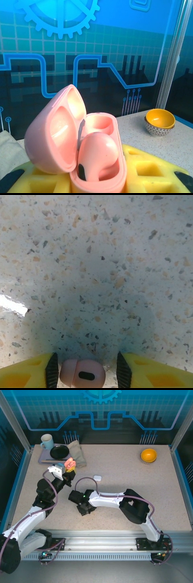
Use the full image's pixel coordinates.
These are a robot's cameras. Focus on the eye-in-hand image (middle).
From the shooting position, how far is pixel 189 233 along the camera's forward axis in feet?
0.26

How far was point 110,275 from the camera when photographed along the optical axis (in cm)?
8.3

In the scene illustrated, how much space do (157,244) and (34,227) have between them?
5.3 centimetres

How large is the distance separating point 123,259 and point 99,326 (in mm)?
33

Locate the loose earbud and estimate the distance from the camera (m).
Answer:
[82, 374], 0.083 m

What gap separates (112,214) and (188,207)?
0.101 feet

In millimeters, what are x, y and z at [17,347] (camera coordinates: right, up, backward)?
(-40, -28, -89)

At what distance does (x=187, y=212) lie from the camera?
0.255 feet

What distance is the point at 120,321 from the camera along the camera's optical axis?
88mm

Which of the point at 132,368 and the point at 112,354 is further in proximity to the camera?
the point at 112,354

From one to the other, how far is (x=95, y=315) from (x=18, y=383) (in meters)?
0.04

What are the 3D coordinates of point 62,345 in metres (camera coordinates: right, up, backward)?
(-0.017, -0.027, -0.090)

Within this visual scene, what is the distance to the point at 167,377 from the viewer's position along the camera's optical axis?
0.229 ft

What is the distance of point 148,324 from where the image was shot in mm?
89

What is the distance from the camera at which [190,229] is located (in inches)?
3.13

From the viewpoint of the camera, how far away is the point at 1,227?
76 mm
